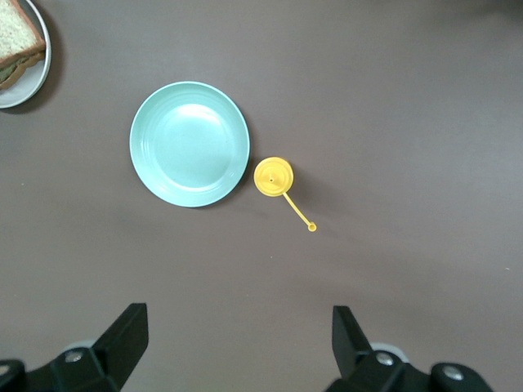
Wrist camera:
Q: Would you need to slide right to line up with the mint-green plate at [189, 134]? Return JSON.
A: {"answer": false}
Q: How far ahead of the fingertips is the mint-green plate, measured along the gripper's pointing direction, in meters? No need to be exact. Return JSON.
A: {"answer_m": 0.38}
